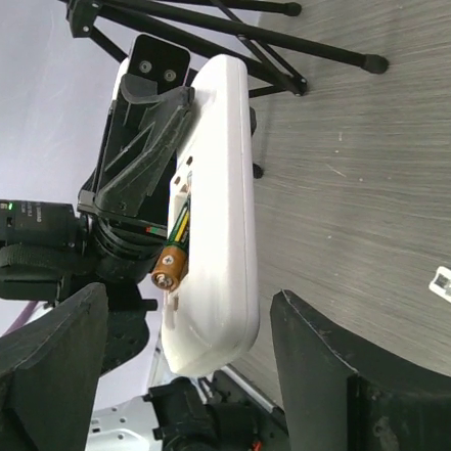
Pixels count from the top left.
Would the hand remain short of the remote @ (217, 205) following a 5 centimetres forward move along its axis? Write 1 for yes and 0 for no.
0
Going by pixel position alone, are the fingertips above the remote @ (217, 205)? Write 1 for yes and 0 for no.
0.
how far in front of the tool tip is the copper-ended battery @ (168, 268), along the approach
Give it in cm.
1.2 centimetres.
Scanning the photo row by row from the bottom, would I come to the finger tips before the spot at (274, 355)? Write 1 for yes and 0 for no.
0.
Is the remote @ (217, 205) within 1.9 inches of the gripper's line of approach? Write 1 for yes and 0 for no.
1
